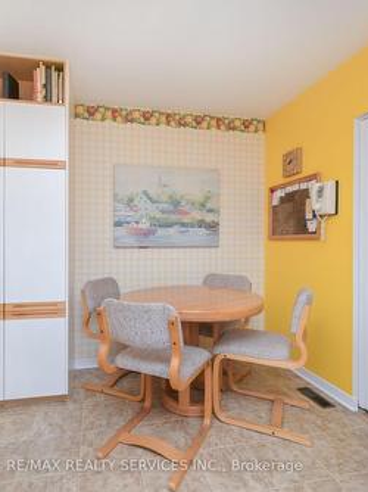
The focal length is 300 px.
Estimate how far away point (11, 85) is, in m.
2.271
